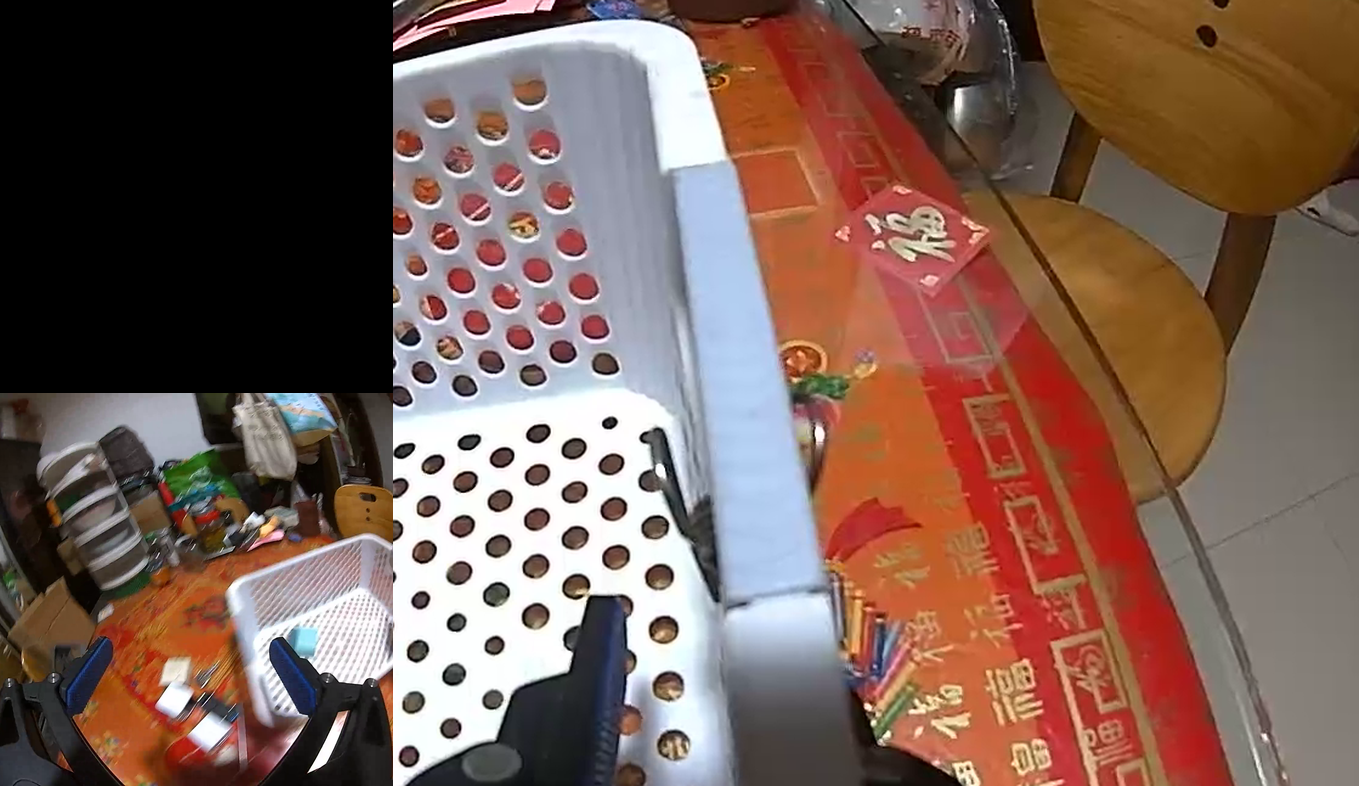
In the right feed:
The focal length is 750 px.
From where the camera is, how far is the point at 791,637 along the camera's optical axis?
69mm

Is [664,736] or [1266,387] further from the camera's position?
[1266,387]

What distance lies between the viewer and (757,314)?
3.72 inches

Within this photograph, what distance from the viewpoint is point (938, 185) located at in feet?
1.105

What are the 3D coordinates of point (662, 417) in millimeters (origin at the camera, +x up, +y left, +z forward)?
(-8, 66, 226)

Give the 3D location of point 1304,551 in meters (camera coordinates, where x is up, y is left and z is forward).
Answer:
(-0.251, -0.760, 1.121)

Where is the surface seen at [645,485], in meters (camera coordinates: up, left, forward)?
(-0.028, 0.069, 0.214)

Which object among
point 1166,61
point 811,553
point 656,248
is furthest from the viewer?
point 1166,61

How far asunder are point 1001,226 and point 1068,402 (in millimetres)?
97

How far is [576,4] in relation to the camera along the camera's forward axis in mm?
440

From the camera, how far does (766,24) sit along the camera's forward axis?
445 millimetres

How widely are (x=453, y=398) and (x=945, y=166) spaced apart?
0.797 feet

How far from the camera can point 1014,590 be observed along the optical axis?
216 mm

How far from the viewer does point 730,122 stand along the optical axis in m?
0.362

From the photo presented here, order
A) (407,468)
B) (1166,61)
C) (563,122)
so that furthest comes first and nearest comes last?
(1166,61)
(407,468)
(563,122)

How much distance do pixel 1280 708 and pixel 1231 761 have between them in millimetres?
989

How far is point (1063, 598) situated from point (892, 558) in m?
0.054

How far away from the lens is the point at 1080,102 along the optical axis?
2.714ft

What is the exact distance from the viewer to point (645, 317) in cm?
20.5

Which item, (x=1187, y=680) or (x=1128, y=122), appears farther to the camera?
(x=1128, y=122)

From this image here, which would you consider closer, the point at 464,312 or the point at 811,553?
the point at 811,553

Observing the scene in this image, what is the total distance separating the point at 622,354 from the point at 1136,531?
175mm

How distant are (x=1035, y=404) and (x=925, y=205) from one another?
11.4 cm
